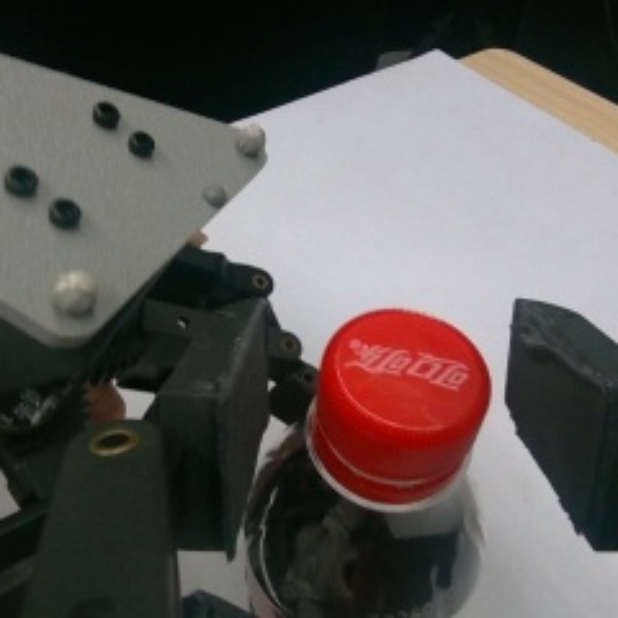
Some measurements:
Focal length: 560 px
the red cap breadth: 3 cm.
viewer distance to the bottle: 12 cm.
